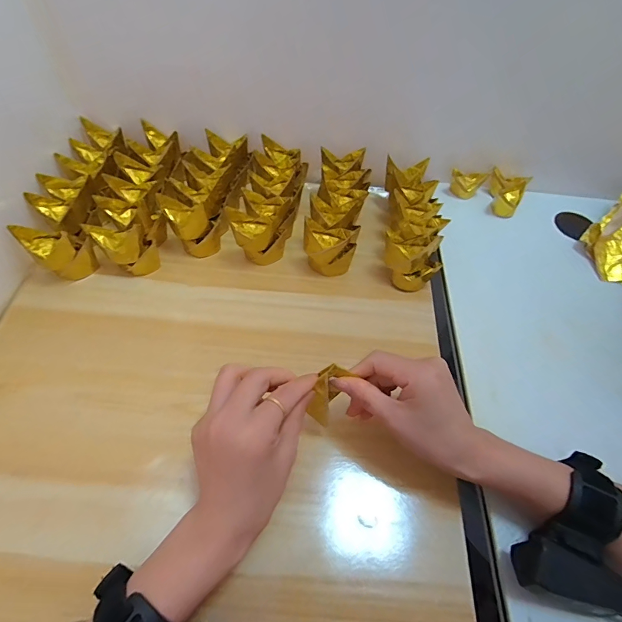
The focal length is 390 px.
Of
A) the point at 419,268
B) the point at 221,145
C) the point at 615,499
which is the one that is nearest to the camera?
the point at 615,499

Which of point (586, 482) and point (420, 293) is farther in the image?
point (420, 293)

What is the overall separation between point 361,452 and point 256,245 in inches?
9.65

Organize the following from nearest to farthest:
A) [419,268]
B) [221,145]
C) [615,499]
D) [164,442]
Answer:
[615,499] < [164,442] < [419,268] < [221,145]

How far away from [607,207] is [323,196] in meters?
0.400

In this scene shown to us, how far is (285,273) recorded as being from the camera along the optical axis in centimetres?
46.0

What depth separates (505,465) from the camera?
0.280 metres

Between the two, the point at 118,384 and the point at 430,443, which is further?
the point at 118,384

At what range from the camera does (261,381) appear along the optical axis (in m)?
0.272

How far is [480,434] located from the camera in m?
0.289

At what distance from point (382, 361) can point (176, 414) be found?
0.195 meters

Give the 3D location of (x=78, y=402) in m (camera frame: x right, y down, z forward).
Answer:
(-0.210, 0.082, 0.348)

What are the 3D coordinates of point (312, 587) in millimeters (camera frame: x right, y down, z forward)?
(1, 201, 281)

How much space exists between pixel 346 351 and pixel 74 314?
0.285 m

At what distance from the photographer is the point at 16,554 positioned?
283 millimetres

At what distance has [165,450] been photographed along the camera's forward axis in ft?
1.089

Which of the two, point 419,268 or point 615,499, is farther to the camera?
point 419,268

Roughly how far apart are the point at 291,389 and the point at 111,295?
0.849ft

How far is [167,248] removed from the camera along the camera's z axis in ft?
1.523

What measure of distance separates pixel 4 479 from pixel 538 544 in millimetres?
404

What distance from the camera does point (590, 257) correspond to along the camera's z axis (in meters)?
0.485

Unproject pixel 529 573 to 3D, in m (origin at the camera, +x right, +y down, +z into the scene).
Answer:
(0.147, 0.176, 0.259)

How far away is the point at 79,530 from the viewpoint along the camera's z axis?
294 mm
